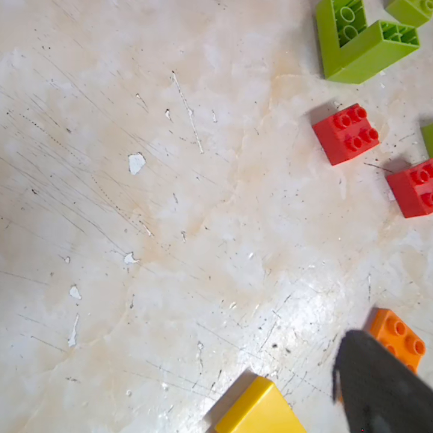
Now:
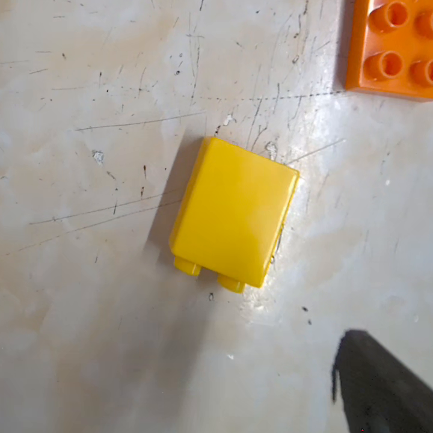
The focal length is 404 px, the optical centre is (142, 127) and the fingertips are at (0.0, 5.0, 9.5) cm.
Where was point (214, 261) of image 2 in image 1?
out of view
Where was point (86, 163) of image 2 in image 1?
[192, 345]
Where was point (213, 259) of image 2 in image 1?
out of view
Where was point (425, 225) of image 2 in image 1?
out of view
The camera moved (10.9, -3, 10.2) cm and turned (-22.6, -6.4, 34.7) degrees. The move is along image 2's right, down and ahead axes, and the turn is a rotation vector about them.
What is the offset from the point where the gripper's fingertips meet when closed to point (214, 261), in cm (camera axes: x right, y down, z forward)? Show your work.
Same point in image 1: out of view, so can't triangulate
Estimated depth ≈ 13.1 cm
Right of the camera ≈ 2.3 cm
Down from the camera ≈ 4.1 cm
From the fingertips = (right, down, depth) − fingertips = (2.3, 4.1, 13.1) − (0.0, 5.0, 9.5) = (2.3, -0.9, 3.6) cm
If I closed now, would that point be between the fingertips? no
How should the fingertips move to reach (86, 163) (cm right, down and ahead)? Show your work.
Same point in image 1: (192, 345)
Lens distortion: small
Corrected for the turn = (192, 345) rotated by (22.6, 6.4, -34.7) degrees = (293, 107)
Shift in x = 293 − 86 = 207 px
Pixels from centre = 293 − 142 = 151 px
Depth = (focal length × move right − pixels from centre × move ahead) ÷ shift = (404 × 10.9 − 151 × 10.2) ÷ 207 = (4403.6 − 1540.2) ÷ 207 = 2863.4 ÷ 207 = 13.8 cm
Right of the camera = (x − centre x) × depth ÷ focal length = (86 − 142) × 13.8 ÷ 404 = -1.9 cm
Down from the camera = (y − centre y) × depth ÷ focal length = (163 − 127) × 13.8 ÷ 404 = 1.2 cm
From the fingertips = (right, down, depth) − fingertips = (-1.9, 1.2, 13.8) − (0.0, 5.0, 9.5) = (-1.9, -3.8, 4.3) cm
If I closed now, would that point be between the fingertips? no
